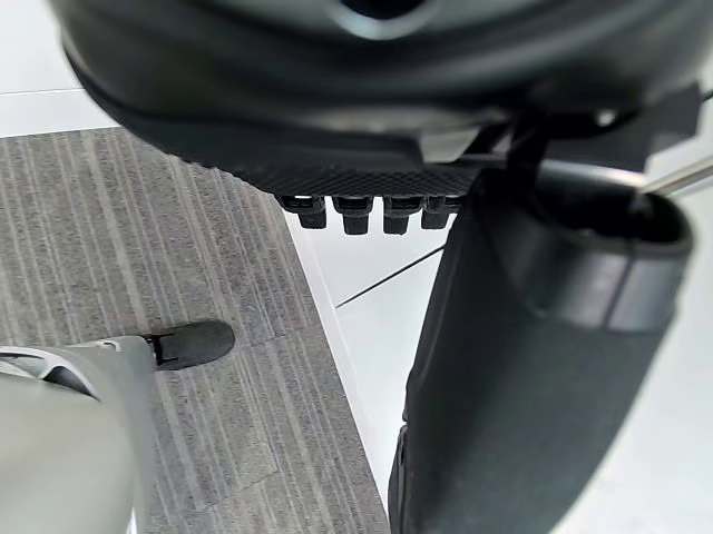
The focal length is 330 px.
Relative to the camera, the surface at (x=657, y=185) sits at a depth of 13.7 centimetres.
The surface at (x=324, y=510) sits 58.9 centimetres from the camera.
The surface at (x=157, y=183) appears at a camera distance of 58.1 centimetres.
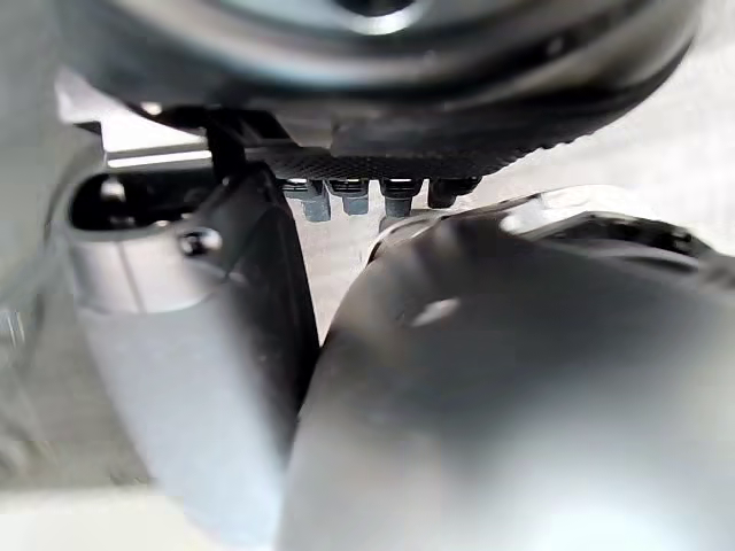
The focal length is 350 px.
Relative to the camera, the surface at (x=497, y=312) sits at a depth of 7.2 centimetres.
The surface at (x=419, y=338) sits 7.0 centimetres from the camera.
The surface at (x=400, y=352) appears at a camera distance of 6.6 centimetres.
